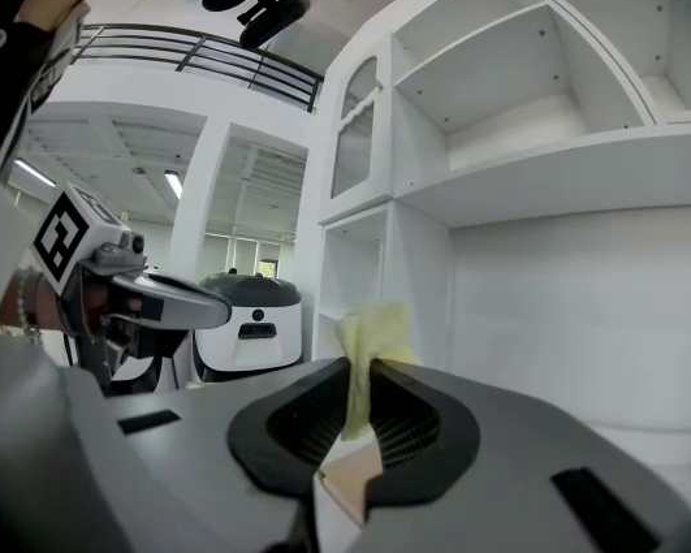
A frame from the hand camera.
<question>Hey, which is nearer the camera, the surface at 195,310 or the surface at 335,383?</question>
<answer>The surface at 335,383.</answer>
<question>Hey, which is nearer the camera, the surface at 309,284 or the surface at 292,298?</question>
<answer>The surface at 292,298.</answer>
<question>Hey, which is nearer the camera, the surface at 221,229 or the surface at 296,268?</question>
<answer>The surface at 296,268.</answer>
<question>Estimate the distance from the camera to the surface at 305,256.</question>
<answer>Roughly 1.41 metres.</answer>
